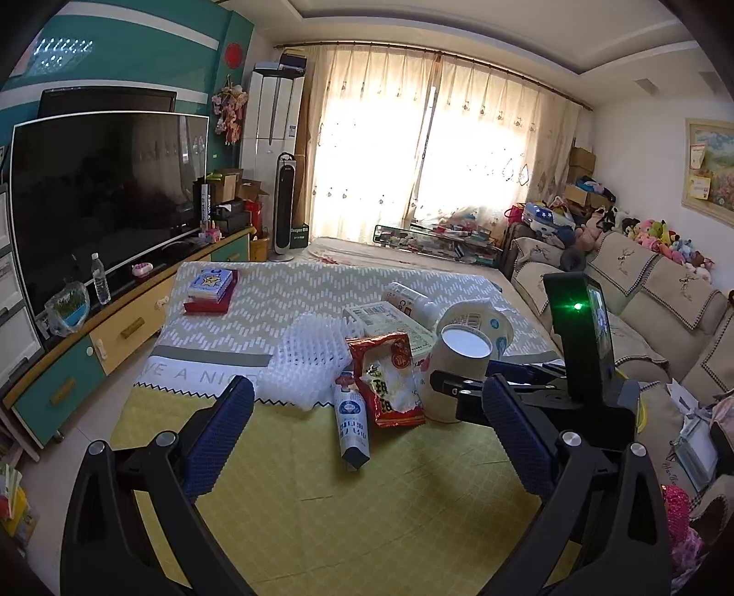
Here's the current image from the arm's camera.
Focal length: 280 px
### What's the depth to the spot at x=501, y=185, in m? No need to be exact.
2.5

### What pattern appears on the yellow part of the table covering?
The yellow part of the table covering has a grid pattern of thin lines.

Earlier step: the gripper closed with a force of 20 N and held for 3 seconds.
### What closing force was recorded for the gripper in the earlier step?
20 N

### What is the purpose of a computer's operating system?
An operating system manages the computer's hardware and allows other programs to run.

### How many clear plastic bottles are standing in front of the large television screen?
One bottle

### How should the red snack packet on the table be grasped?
It should be held gently so that the packet does not burst and its contents are not crushed.

